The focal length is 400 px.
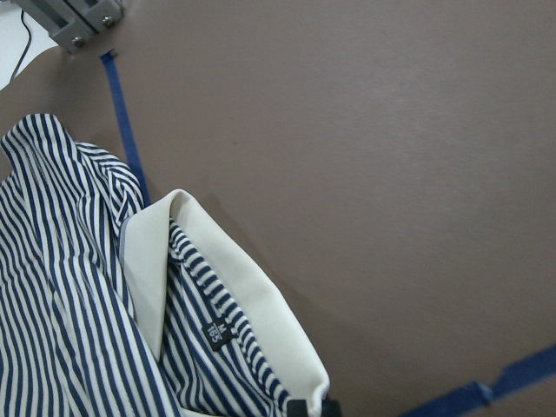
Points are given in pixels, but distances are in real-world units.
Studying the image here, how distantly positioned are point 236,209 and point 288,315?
0.084 m

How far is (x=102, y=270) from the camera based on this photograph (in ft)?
0.793

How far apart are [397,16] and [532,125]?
112 millimetres

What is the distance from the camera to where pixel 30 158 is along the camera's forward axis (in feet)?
0.957

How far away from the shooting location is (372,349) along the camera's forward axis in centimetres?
19.0

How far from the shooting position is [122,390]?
8.02 inches

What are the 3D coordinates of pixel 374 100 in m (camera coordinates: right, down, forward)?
(0.058, -0.064, 0.242)

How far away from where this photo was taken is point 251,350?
0.610 feet

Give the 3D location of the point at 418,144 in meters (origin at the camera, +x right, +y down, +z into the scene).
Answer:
(0.076, -0.034, 0.221)

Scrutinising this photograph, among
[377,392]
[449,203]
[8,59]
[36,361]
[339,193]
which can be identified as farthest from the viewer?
[8,59]

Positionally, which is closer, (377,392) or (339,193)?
(377,392)

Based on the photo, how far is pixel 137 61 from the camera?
338 mm

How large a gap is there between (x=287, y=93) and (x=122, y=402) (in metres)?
0.205

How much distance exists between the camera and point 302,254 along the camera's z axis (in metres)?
0.221

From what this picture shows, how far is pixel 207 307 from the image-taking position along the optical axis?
0.687ft

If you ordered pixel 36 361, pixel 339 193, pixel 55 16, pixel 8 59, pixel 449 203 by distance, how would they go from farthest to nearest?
pixel 8 59 > pixel 55 16 > pixel 36 361 > pixel 339 193 > pixel 449 203

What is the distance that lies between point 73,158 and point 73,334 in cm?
12.2

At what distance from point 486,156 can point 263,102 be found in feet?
0.465

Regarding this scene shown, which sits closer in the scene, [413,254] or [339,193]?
[413,254]

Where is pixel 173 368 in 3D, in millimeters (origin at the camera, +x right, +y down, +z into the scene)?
(-56, 85, 212)

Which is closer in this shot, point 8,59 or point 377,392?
point 377,392

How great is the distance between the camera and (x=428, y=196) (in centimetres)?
20.8

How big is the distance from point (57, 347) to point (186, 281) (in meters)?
0.095
